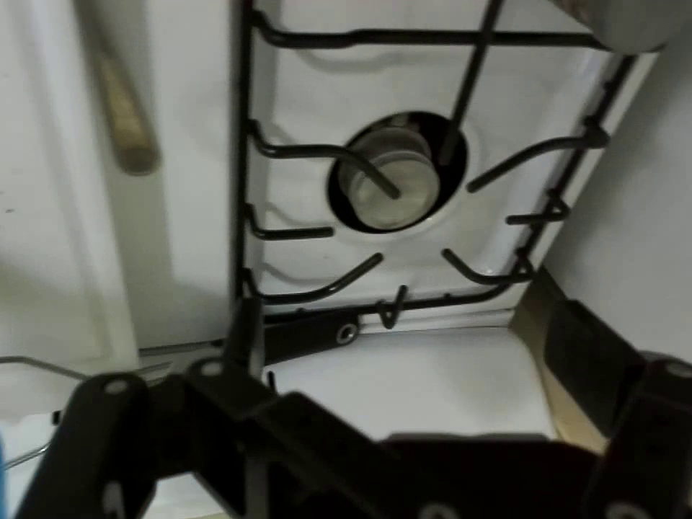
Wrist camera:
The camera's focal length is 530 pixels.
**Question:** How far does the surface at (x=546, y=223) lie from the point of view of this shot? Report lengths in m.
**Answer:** 0.372 m

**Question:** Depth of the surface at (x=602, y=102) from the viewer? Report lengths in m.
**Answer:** 0.350 m

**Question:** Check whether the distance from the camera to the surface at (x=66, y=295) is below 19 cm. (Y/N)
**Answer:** N

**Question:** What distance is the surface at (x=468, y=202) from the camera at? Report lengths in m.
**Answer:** 0.394 m

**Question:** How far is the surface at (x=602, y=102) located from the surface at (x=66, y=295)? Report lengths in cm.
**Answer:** 34.4 cm

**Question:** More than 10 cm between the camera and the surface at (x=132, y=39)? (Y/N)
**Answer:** Y

